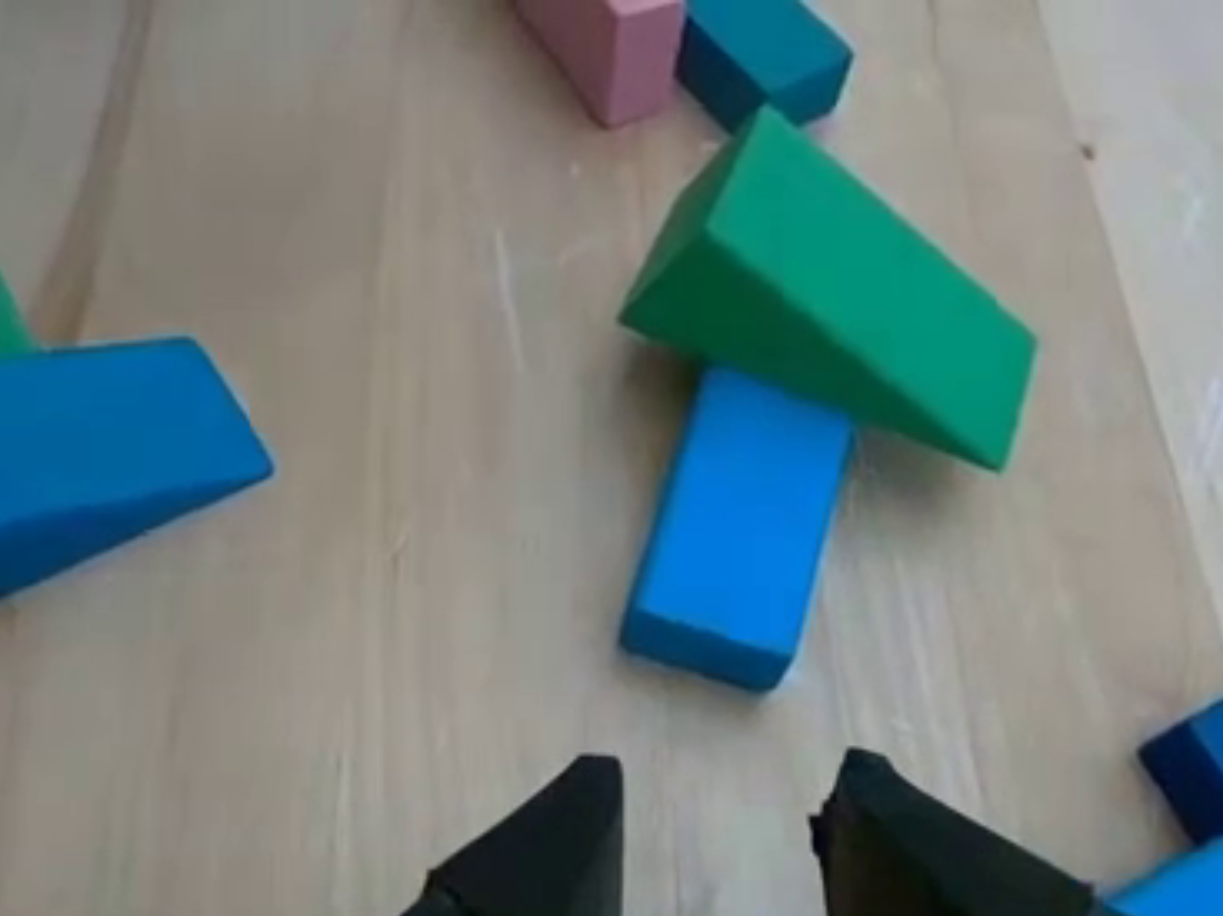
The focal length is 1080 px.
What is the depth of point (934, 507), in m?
0.181
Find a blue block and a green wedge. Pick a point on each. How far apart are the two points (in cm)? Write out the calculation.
Blue block: pixel (734, 524), depth ≈ 15.8 cm
Green wedge: pixel (834, 291), depth ≈ 15.7 cm
Offset in the image plane ≈ 3.7 cm
Depth offset = 15.8 - 15.7 = 0.1 cm
Total distance = √(offset in the image plane² + depth offset²) = √(3.7² + 0.1²) = 3.7 cm
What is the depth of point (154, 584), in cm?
15.7
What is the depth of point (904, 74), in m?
0.227
